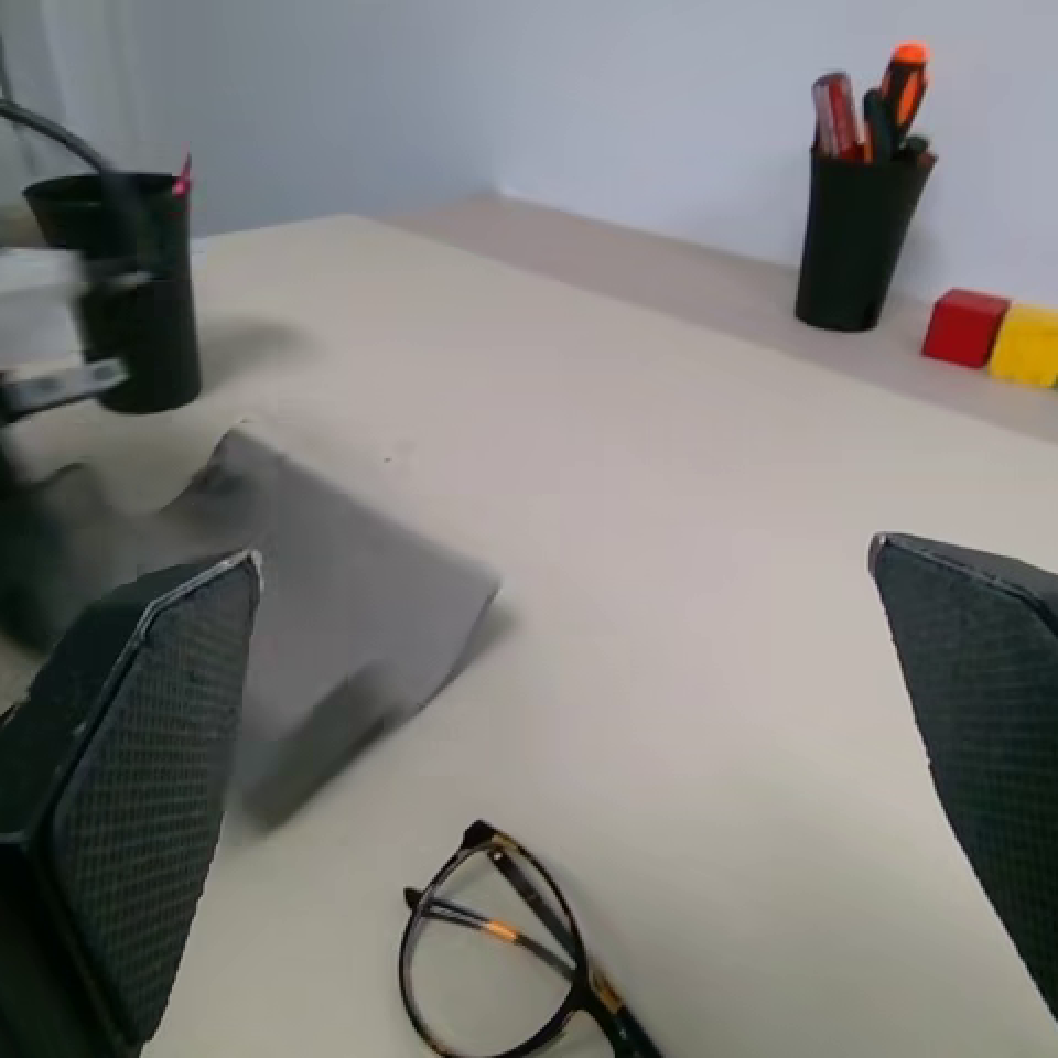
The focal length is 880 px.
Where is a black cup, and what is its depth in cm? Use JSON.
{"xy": [838, 285], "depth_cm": 60.9}
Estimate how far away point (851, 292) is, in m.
0.610
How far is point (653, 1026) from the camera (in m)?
0.204
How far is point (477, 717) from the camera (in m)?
0.290
